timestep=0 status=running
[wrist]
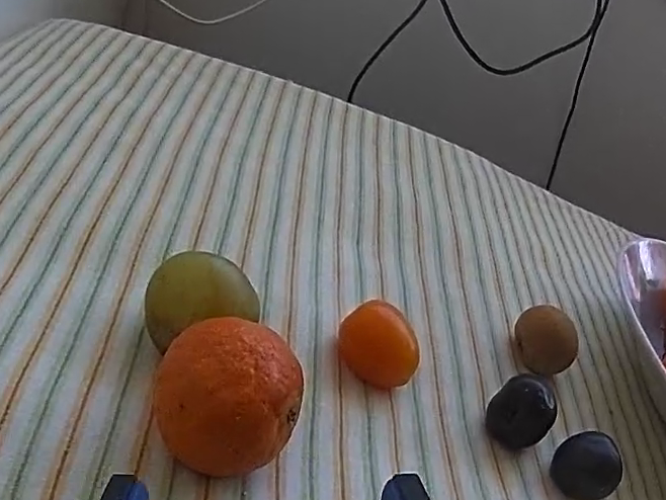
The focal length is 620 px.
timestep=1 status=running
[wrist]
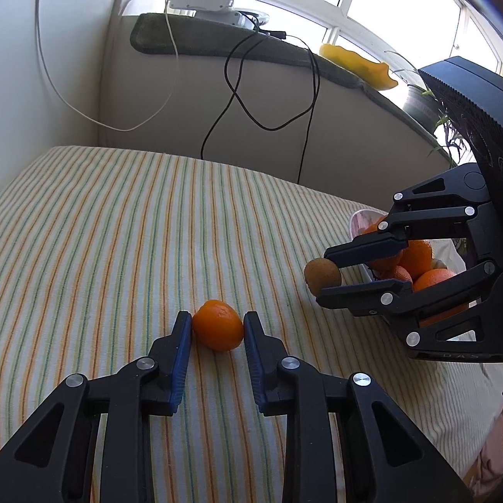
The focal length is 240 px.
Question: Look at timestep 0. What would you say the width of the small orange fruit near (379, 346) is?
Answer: 2.5 cm.

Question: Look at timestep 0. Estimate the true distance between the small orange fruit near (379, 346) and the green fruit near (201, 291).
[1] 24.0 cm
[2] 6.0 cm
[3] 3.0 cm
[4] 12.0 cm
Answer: 2

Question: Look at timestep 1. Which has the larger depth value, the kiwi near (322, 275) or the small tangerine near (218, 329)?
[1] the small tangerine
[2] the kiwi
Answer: 2

